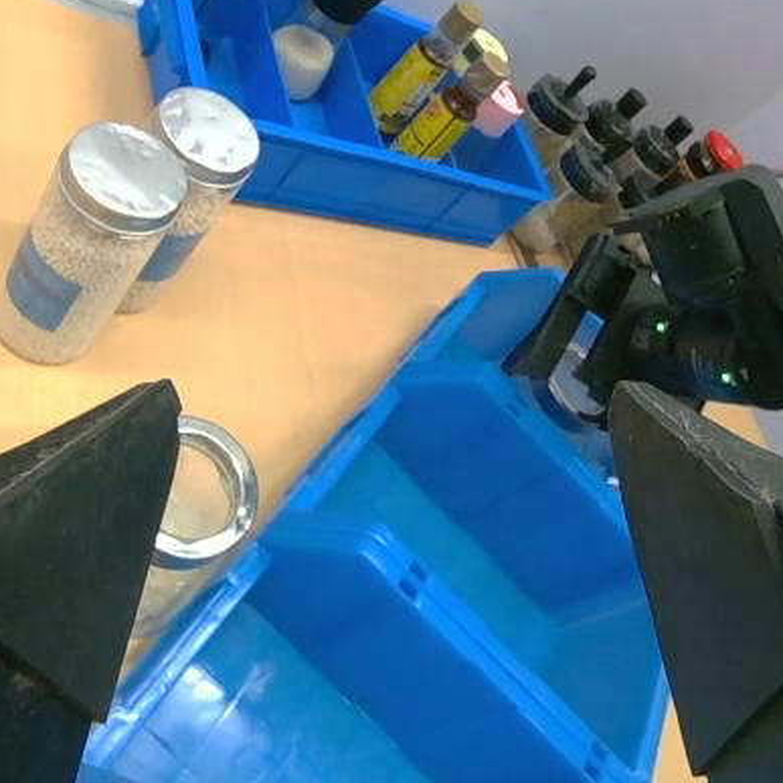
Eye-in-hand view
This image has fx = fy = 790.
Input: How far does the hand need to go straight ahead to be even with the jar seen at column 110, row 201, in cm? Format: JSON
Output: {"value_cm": 18.0}
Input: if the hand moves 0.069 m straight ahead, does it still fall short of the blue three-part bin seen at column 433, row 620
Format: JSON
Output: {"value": false}
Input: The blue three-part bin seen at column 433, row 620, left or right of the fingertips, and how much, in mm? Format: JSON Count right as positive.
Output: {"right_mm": 11}
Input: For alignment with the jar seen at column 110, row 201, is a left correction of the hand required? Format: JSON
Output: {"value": true}
